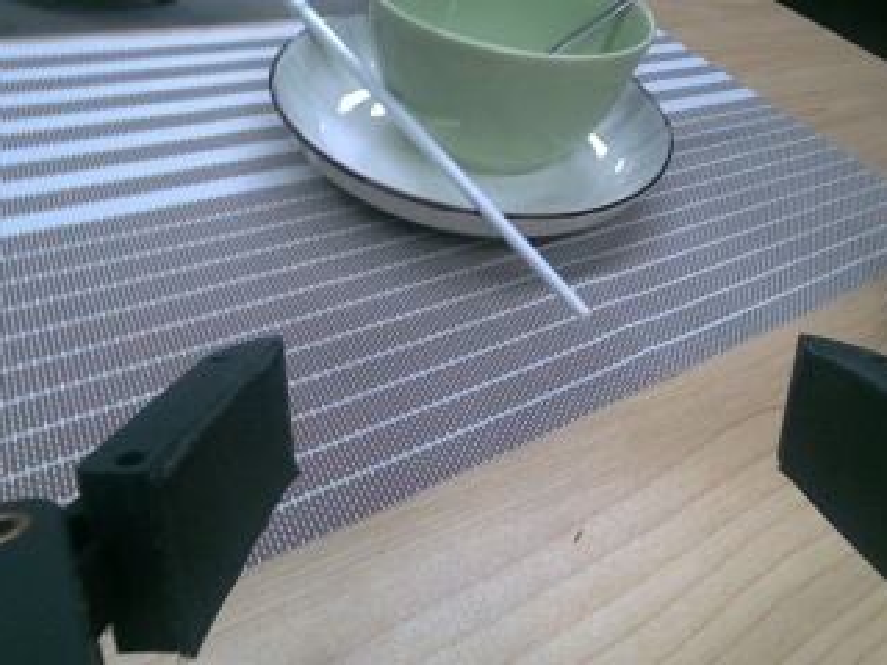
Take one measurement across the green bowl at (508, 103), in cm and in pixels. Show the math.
Physical size: about 9.5 cm
Opposite edges: (386, 85), (625, 85)
Size in the image = 625 - 386 = 239 px
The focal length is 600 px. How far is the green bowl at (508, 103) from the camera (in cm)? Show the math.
Distance from the camera = focal length * physical size / size in the image = 600 * 9.5 / 239 = 23.8 cm
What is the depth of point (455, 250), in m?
0.244
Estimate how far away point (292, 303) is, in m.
0.213
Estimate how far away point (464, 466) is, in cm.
18.2
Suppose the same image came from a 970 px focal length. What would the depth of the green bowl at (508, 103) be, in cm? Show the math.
Distance from the camera = focal length * physical size / size in the image = 970 * 9.5 / 239 = 38.6 cm
